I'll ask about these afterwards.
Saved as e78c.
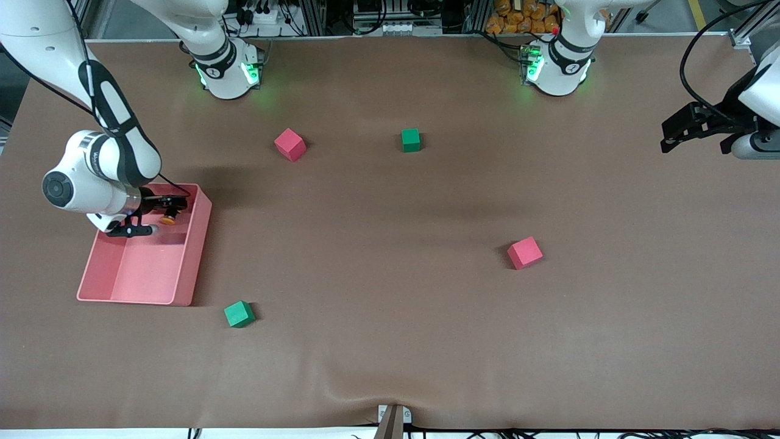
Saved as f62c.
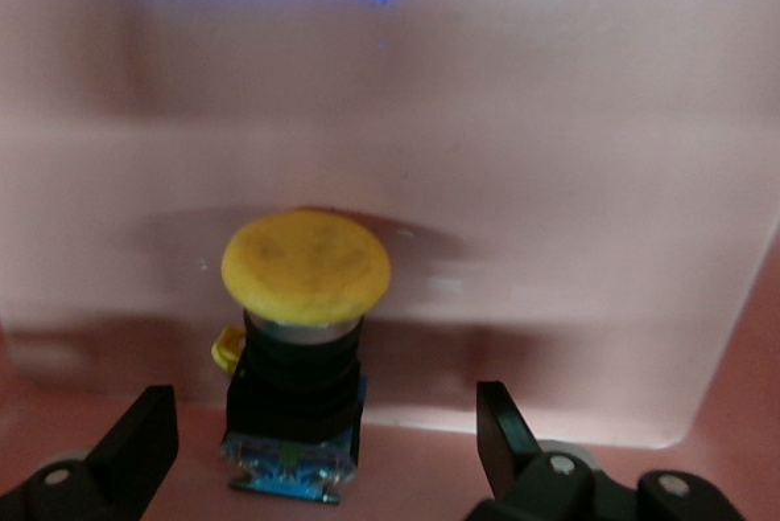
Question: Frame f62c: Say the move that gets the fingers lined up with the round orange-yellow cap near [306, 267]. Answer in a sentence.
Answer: Centering the claw on the round orange-yellow cap near [306, 267] means moving it 0.2 cm to the left and 5.0 cm up.

